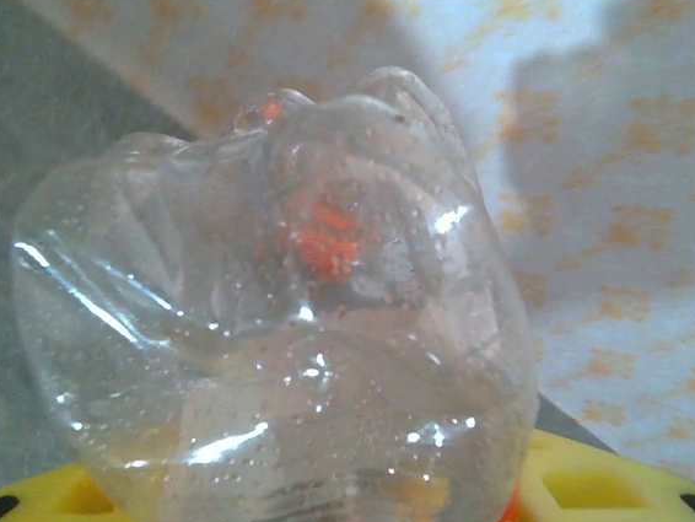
[request] How far into the scene is the patterned wall @ x=641, y=151, counting from the camera? A rough figure will do. Say it as you would aloud.
[reply] Fifteen inches
[request] How far into the scene is the surface at x=640, y=432, counting from the camera? A rough figure will do. Say it as you would aloud.
[reply] Twenty-three inches
[request] How far into the scene is the surface at x=204, y=87, counting from the camera? A rough figure will do. Say it as you would aloud.
[reply] Eighteen inches
